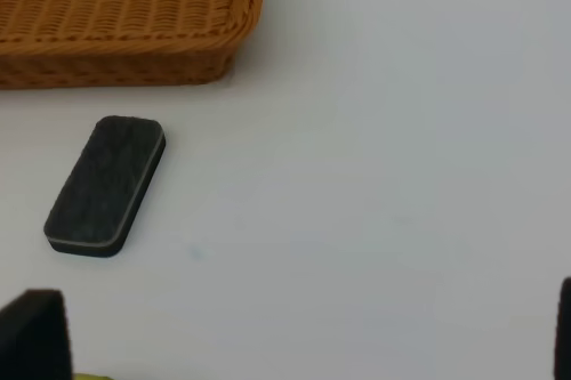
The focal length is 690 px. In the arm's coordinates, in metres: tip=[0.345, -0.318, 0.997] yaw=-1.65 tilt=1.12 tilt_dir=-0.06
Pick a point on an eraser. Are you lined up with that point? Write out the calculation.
Eraser: pixel (105, 184)
Going straight down, the gripper lands: below the picture
Gap right in the picture ≈ -0.125 m
Gap up in the picture ≈ 0.237 m
Picture right, in the arm's axes = (cos(yaw), sin(yaw)) = (cos(-1.65), sin(-1.65)) = (-0.079, -0.997)
Picture up, in the arm's axes = (-sin(yaw), cos(yaw)) = (0.997, -0.079)
Move = gap right × picture right + gap up × picture up = -0.125 × (-0.079, -0.997) + 0.237 × (0.997, -0.079) = (0.246, 0.106) m
Goal = tip + move = (0.345, -0.318) + (0.246, 0.106) = (0.591, -0.212) m
Distance to move = √(0.246² + 0.106²) = 0.268 m
Lined up (within 0.02 m)? 0.268 ≥ 0.02, so no
